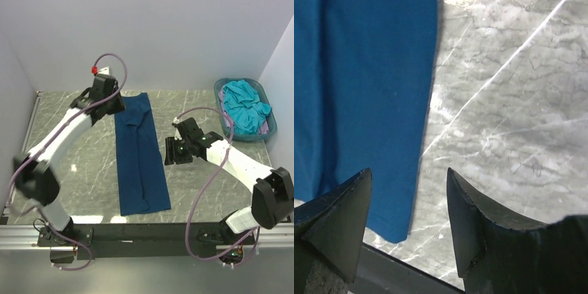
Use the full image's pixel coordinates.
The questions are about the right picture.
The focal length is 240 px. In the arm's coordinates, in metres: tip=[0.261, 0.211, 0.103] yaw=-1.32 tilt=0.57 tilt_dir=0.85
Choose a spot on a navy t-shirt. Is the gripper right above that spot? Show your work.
Navy t-shirt: pixel (351, 92)
Going straight down, the gripper lands at: (445, 127)
Offset right in the picture ~ -0.096 m
Offset up in the picture ~ 0.029 m
Picture right, in the arm's axes = (cos(yaw), sin(yaw)) = (cos(-1.32), sin(-1.32)) = (0.248, -0.969)
Picture up, in the arm's axes = (-sin(yaw), cos(yaw)) = (0.969, 0.248)
Move = offset right * picture right + offset up * picture up = -0.096 * (0.248, -0.969) + 0.029 * (0.969, 0.248) = (0.004, 0.100) m
Target = tip + move = (0.261, 0.211) + (0.004, 0.100) = (0.265, 0.311) m
Length of the move = sqrt(0.004**2 + 0.100**2) = 0.100 m
Lined up (within 0.02 m)? 0.100 >= 0.02, so no
